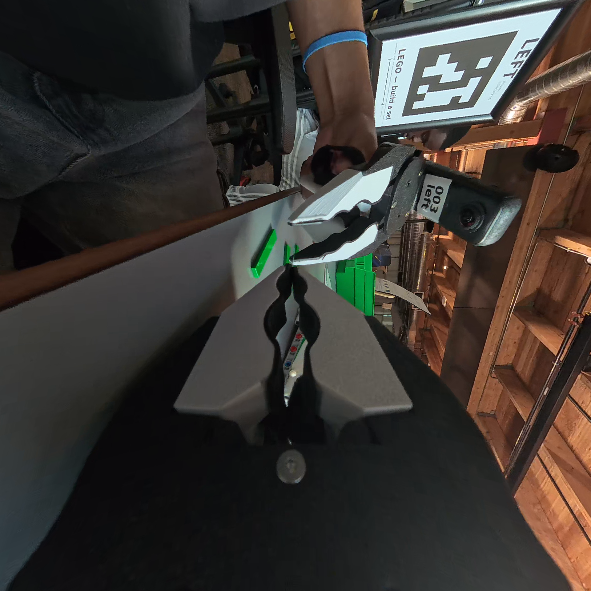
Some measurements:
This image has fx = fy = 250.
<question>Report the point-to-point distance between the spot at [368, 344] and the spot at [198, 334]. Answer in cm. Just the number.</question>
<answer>5.9</answer>
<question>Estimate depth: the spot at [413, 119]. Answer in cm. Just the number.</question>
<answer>59.4</answer>
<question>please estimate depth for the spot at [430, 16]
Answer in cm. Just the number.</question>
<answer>39.8</answer>
